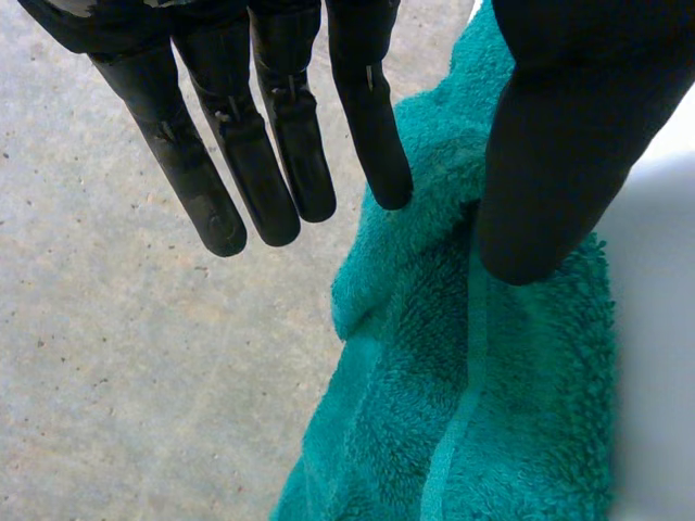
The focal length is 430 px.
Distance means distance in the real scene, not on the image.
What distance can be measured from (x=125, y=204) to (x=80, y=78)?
14.2 centimetres

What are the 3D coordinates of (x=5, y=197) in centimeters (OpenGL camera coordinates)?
(-31.5, 6.2, -38.9)

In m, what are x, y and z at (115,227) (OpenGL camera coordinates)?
(-0.222, 0.035, -0.404)

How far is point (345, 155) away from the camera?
0.47 metres

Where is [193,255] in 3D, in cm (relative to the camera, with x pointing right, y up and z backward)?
(-15.1, 0.8, -41.4)

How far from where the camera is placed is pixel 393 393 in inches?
5.09

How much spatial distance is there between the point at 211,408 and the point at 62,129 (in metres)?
0.31

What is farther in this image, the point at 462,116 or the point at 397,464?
the point at 462,116

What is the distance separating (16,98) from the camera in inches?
16.11

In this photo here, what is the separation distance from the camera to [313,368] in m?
0.42

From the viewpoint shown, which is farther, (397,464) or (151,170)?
(151,170)

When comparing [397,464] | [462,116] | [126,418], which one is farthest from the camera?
[126,418]

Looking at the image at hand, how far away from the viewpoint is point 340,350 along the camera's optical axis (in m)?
0.42

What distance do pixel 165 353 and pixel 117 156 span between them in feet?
0.65

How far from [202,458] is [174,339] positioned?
110 mm

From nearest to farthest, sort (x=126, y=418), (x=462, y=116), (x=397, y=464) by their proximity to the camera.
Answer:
1. (x=397, y=464)
2. (x=462, y=116)
3. (x=126, y=418)

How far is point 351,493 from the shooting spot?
0.448 ft

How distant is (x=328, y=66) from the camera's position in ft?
1.61

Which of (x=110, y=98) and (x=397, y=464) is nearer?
(x=397, y=464)

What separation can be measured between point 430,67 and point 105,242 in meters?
0.42

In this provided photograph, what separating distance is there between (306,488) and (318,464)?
48 millimetres

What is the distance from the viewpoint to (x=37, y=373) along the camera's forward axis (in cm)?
36.5

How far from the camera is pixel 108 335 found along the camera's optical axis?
1.257 feet
